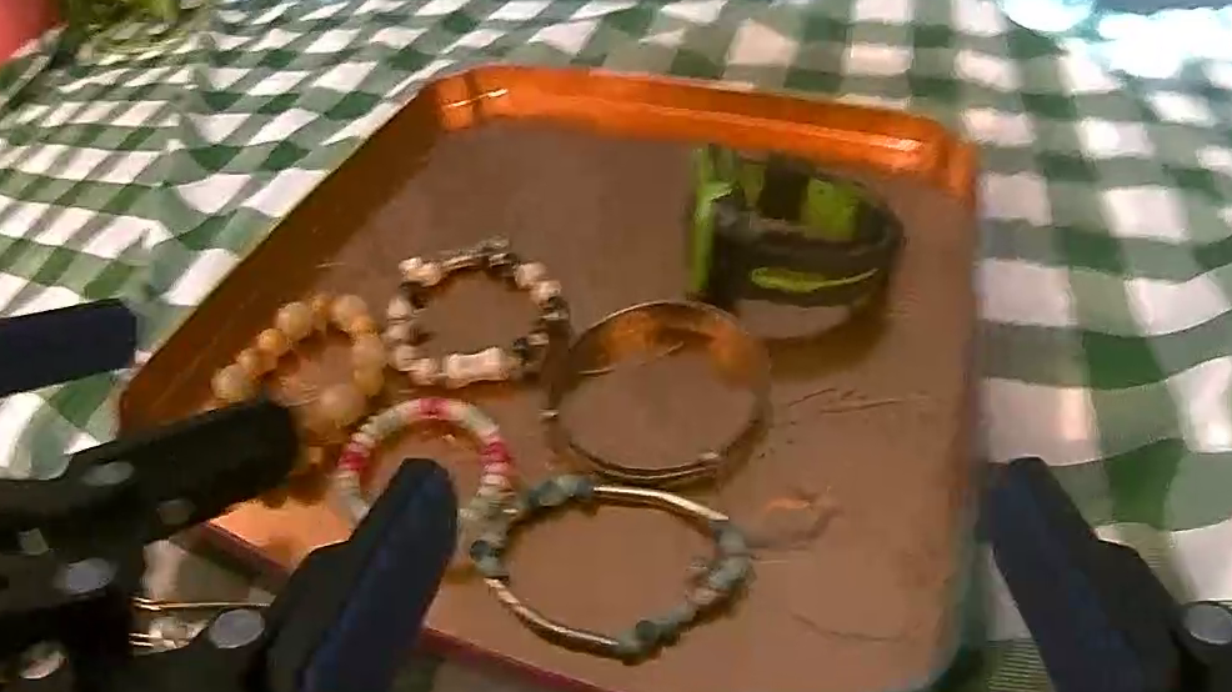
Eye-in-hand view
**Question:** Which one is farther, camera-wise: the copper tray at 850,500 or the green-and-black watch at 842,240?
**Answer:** the green-and-black watch

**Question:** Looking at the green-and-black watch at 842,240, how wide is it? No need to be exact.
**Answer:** ~3 inches

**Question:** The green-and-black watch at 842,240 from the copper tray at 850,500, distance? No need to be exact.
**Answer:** ~3 inches

